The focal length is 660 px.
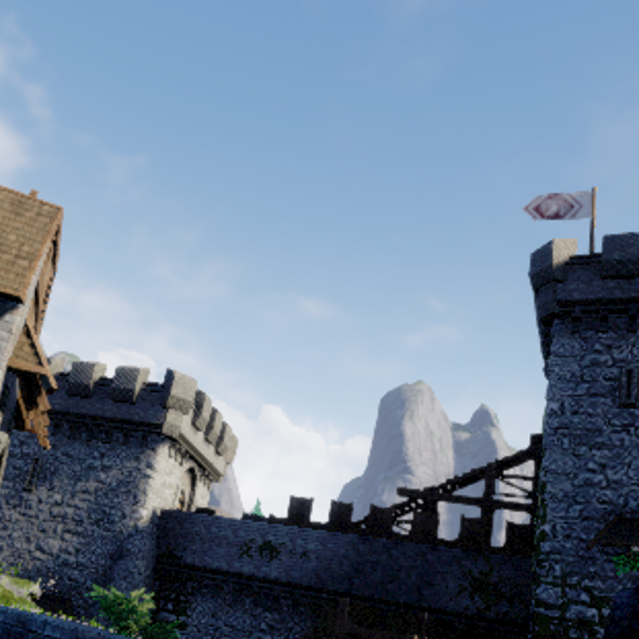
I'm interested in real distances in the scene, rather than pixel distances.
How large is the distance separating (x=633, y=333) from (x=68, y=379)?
85.3 feet

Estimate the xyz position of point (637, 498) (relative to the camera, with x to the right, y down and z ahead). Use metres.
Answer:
(11.52, 6.73, 24.65)

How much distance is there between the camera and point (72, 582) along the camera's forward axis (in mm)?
29053

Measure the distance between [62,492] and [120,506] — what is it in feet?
10.8

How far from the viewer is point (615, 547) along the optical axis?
2405cm

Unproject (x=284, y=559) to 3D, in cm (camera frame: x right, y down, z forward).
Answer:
(-164, 1124, 2910)

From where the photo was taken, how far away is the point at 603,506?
24.9 m

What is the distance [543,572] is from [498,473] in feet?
24.4

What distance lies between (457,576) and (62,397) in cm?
2132

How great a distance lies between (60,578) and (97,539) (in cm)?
257

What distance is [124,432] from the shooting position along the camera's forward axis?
32018mm

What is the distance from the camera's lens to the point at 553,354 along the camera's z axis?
1122 inches

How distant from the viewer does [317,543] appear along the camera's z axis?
95.5ft

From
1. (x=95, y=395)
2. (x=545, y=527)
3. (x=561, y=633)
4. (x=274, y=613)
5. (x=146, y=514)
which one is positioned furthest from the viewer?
(x=95, y=395)

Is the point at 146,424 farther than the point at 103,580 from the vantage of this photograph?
Yes

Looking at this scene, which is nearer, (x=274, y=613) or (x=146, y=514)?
(x=274, y=613)

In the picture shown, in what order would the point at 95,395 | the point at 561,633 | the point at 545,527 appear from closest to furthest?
the point at 561,633, the point at 545,527, the point at 95,395

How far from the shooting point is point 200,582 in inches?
1172

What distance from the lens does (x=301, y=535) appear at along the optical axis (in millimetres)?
29483

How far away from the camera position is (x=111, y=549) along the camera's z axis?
2964 centimetres

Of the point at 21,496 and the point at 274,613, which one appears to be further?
the point at 21,496

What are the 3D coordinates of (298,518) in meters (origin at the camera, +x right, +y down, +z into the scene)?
(-1.04, 9.80, 30.90)

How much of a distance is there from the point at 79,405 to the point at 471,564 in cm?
2056
